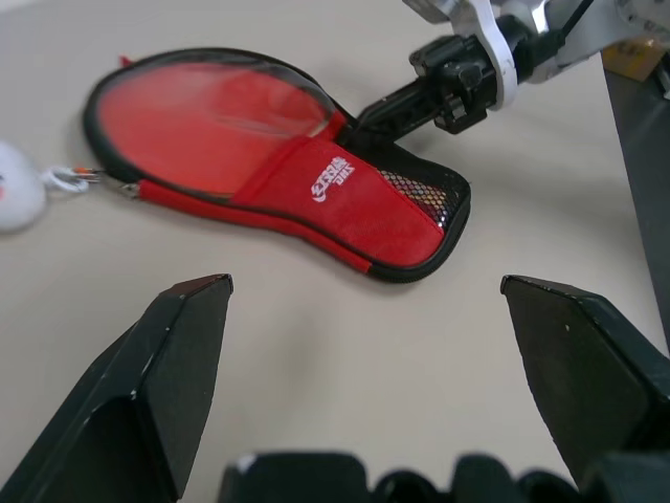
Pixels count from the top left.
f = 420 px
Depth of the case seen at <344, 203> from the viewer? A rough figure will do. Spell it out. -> Twenty-four centimetres.
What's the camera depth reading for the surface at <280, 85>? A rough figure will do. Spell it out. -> Thirty-one centimetres.
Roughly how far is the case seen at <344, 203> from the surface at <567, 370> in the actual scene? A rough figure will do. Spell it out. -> Eighteen centimetres.
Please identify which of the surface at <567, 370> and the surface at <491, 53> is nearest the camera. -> The surface at <567, 370>.
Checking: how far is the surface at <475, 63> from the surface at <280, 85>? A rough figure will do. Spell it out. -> Fourteen centimetres.
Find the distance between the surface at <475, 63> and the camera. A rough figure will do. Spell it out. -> Twenty-five centimetres.
